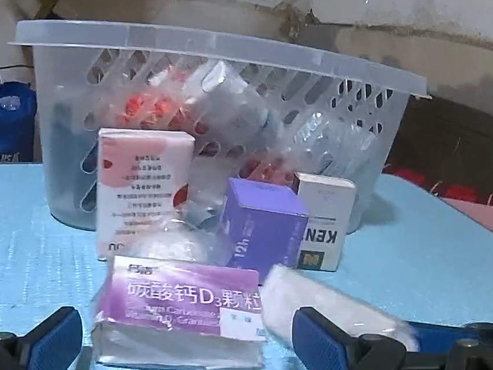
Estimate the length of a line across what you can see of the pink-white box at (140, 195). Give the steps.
Actual size: about 4.2 cm
Opposite edges: (97, 194), (173, 196)
Size in pixels = sqrt((173 - 97)^2 + (196 - 194)^2) = 76 px
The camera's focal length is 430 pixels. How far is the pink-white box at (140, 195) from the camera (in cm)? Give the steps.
Distance from the camera = focal length * actual size / size in pixels = 430 * 4.2 / 76 = 23.8 cm
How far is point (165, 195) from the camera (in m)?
0.240
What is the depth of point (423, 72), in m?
0.999
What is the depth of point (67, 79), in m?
0.229
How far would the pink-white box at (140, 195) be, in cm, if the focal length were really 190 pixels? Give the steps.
Distance from the camera = focal length * actual size / size in pixels = 190 * 4.2 / 76 = 10.5 cm
